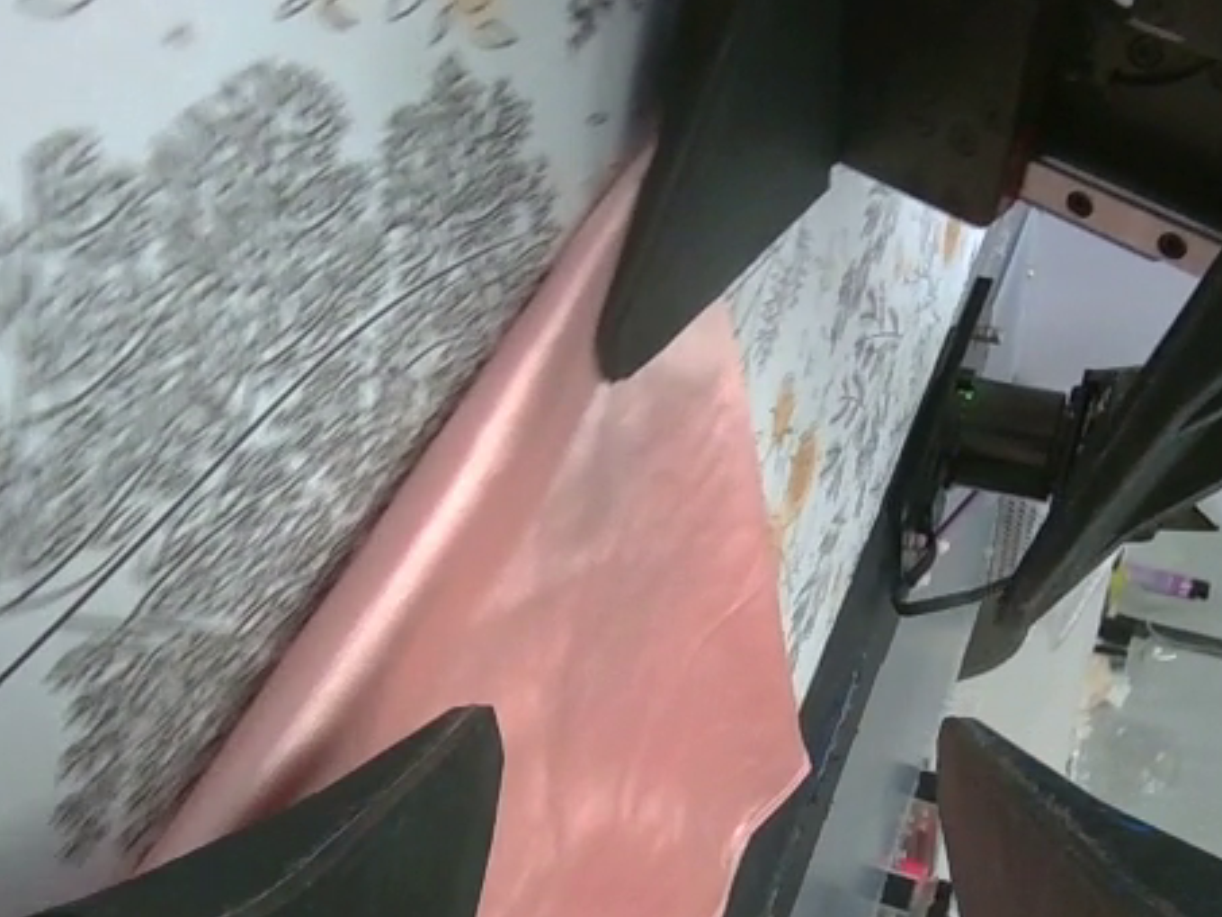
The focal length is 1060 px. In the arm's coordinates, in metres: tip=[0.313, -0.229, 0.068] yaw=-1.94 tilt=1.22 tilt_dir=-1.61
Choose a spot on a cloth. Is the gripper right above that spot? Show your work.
Cloth: at (567, 570)
Where the gripper would land: (412, 658)
Offset right in the picture ≈ 0.048 m
Offset up in the picture ≈ -0.010 m (measured parallel to the ground, though from here the point appears above the landing spot)
Picture right, in the arm's axes = (cos(yaw), sin(yaw)) = (cos(-1.94), sin(-1.94)) = (-0.361, -0.933)
Picture up, in the arm's axes = (-sin(yaw), cos(yaw)) = (0.933, -0.361)
Move = offset right × picture right + offset up × picture up = 0.048 × (-0.361, -0.933) + (-0.010) × (0.933, -0.361) = (-0.027, -0.041) m
New position = tip + move = (0.313, -0.229) + (-0.027, -0.041) = (0.286, -0.270) m
Distance to move = √((-0.027)² + (-0.041)²) = 0.049 m
Lined up (within 0.02 m)? 0.049 ≥ 0.02, so no
